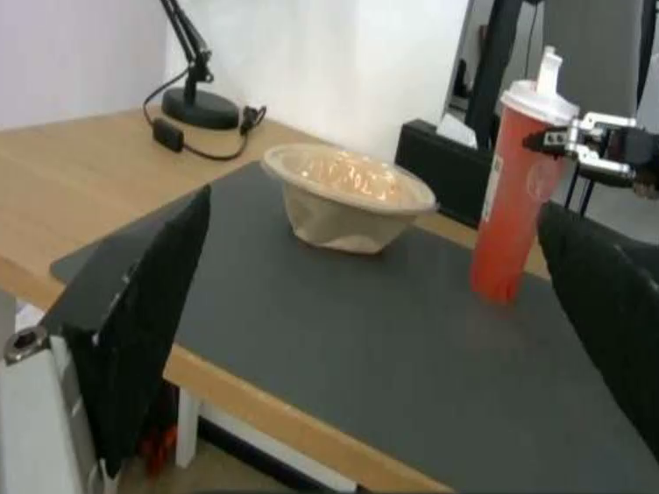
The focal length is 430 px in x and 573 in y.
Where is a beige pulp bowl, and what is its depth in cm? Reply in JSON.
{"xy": [350, 202], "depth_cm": 45.2}
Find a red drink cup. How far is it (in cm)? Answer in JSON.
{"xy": [522, 176], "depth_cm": 47.3}
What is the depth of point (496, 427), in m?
0.350
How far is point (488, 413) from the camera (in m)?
0.361
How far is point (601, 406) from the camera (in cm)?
40.9
